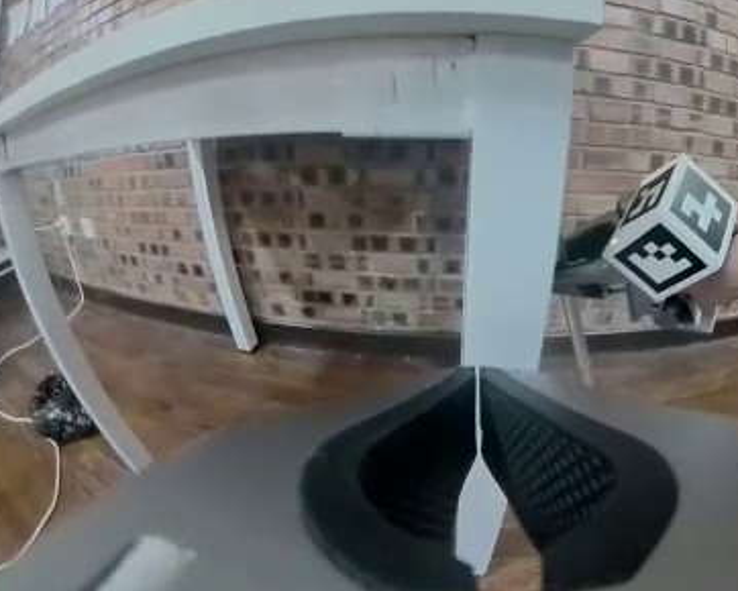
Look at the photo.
The picture puts pixel 329,329 at a depth of 102.7 centimeters.
From the lens, pixel 549,90 is about 10.4 centimeters away.
Between pixel 268,3 and pixel 353,239, the one lying at greater depth is pixel 353,239.
The z-distance from the camera to pixel 255,378 is 99.5 centimeters.
Pixel 584,76 is at a depth of 46.1 centimeters.
Seen from the camera, pixel 323,282 lies at a depth of 94.7 centimeters.
